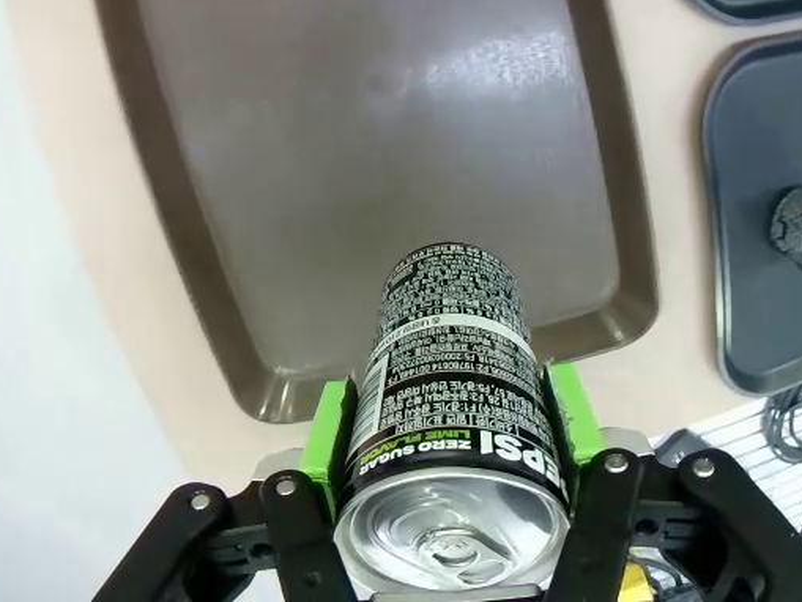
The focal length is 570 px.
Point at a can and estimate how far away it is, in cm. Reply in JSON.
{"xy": [454, 498], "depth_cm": 9.7}
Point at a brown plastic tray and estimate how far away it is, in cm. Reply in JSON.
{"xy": [341, 106], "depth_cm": 32.4}
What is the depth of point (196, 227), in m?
0.344
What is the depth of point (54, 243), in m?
0.360
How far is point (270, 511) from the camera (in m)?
0.091
